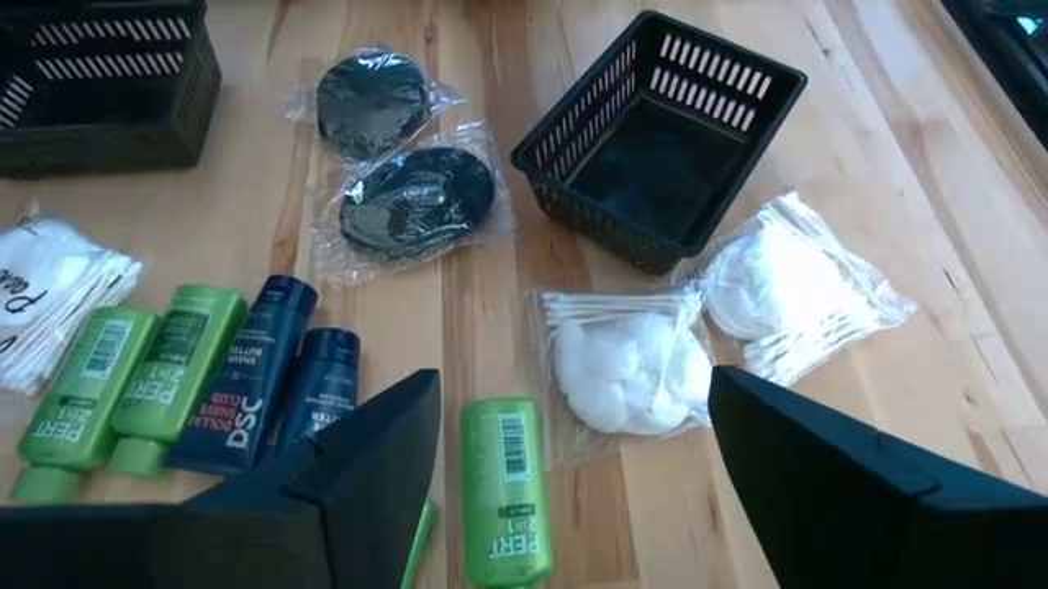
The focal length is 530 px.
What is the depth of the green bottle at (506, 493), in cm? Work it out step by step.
Actual span ≈ 3.7 cm
Edges: (461, 496), (545, 491)
Apparent span = √((545 - 461)² + (496 - 491)²) = 84 px
Depth = focal length · actual span / apparent span = 530 · 3.7 / 84 = 23.3 cm
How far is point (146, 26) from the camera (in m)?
0.362
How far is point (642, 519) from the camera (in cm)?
25.1
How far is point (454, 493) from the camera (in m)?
0.257
